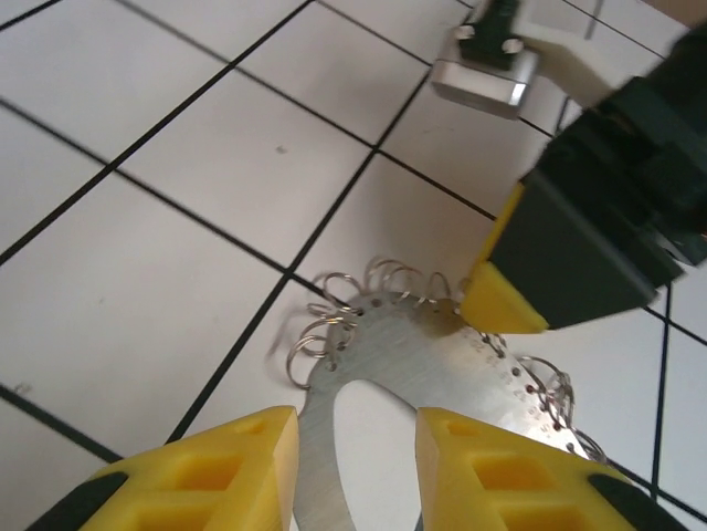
Q: Which object lies further away from the lens, the spot at pixel (x=295, y=116) or the spot at pixel (x=144, y=449)?
A: The spot at pixel (x=295, y=116).
Q: What distance separates the spot at pixel (x=425, y=23) from the camera? Measure in cm.
A: 33.5 centimeters.
Q: Given the spot at pixel (x=157, y=435) and the spot at pixel (x=641, y=111), return the one closer to the camera.
A: The spot at pixel (x=641, y=111).
Q: I want to know how far the spot at pixel (x=283, y=108) is from the camera. Measure in cm.
A: 25.5 centimeters.
Q: I need the actual distance from the spot at pixel (x=425, y=23) to the spot at pixel (x=144, y=449), not the on-screen one. Measure in cm.
A: 33.7 centimeters.
